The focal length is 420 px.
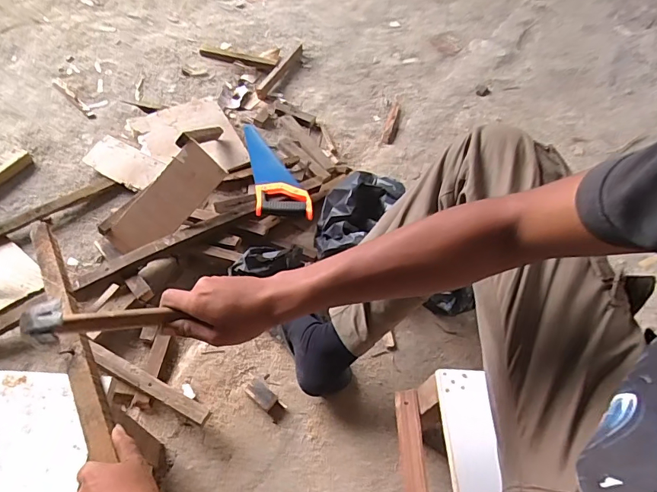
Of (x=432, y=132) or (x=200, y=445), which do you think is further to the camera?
(x=432, y=132)

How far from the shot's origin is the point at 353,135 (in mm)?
1206

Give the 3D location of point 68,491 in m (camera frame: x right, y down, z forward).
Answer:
(-0.281, 0.267, 0.406)

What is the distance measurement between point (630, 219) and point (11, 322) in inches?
36.33

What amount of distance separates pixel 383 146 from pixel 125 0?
1176 millimetres

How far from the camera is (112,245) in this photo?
86.0 centimetres

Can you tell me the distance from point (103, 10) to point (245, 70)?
0.67m

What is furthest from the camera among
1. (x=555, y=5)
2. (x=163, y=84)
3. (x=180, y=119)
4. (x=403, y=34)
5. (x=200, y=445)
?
(x=555, y=5)

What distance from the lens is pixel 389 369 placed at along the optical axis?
32.20 inches

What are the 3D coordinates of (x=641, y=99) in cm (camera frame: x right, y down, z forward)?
(87.3, -41.2, 139.7)

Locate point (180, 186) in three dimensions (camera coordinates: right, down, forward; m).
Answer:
(-0.319, -0.125, 0.862)

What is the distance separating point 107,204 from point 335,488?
0.80 metres

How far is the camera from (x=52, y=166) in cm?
102.8

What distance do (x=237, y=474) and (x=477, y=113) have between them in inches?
44.10

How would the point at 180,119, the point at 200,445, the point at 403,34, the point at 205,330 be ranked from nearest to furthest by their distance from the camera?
the point at 205,330 → the point at 200,445 → the point at 180,119 → the point at 403,34

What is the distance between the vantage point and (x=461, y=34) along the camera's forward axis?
5.072ft

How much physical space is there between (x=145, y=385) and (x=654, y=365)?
0.68 metres

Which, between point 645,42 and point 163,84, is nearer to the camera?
point 163,84

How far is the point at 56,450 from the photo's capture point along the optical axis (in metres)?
0.43

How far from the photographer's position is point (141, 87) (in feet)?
4.05

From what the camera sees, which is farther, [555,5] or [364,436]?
[555,5]

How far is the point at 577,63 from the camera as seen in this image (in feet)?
4.88

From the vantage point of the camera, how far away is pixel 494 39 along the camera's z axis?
1.53m
